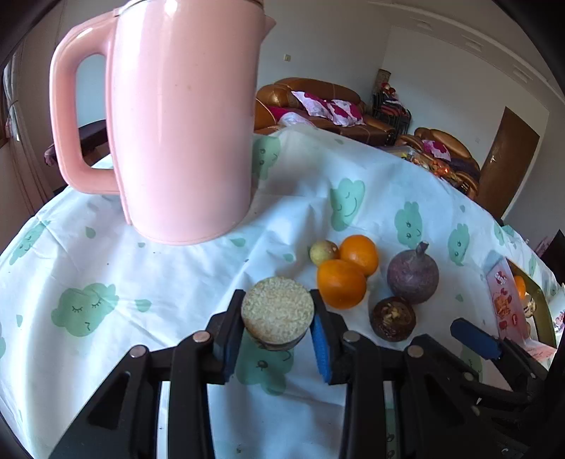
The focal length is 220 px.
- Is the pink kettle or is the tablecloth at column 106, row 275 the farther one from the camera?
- The tablecloth.
